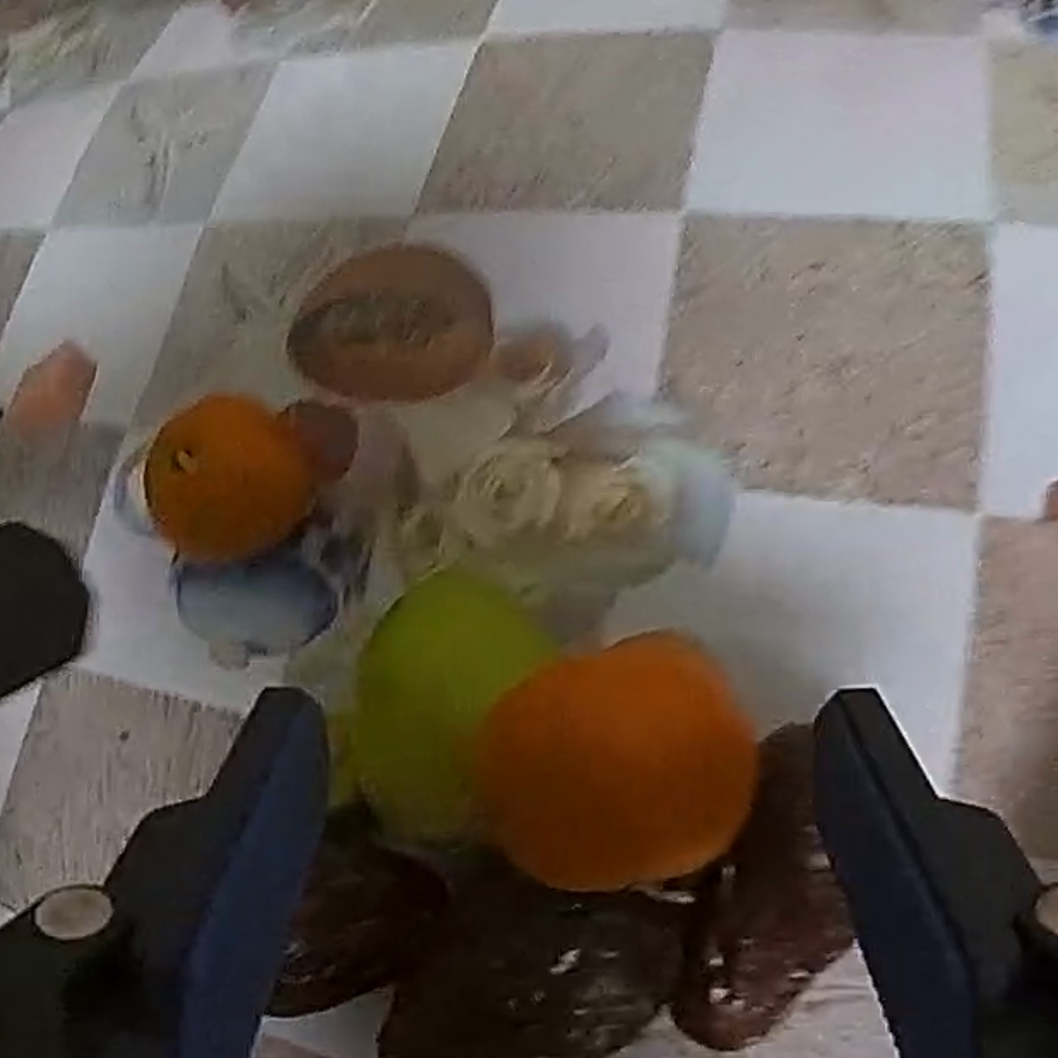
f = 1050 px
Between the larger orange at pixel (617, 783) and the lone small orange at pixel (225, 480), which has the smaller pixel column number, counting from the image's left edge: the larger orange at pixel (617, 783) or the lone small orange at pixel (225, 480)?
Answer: The lone small orange
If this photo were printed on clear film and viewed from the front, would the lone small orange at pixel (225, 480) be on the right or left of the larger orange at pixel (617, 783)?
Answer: Left
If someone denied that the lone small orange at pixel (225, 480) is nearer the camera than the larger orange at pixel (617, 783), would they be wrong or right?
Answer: Right
